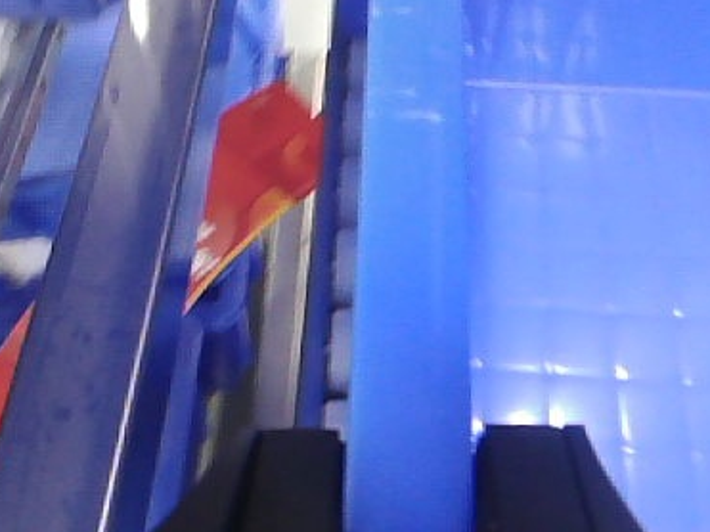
Operator: Say how far the spot at (701, 67) is from the spot at (420, 46). Measure in meters. No need to be exact. Reply in plain English.
Robot: Around 0.22 m, point to point.
Operator: How far apart are the spot at (607, 351) and the spot at (372, 247) in real space, point to point in meters? No need to be exact. Reply in plain English.
Robot: The distance is about 0.19 m.
Operator: Check the photo: how much farther is the spot at (607, 351) than the spot at (211, 464) in meters? No need to be exact. Reply in plain English.
Robot: The spot at (607, 351) is farther by 0.19 m.
Operator: Is the spot at (661, 356) nearer than 0.7 m to the camera or not? True or false?
Robot: True
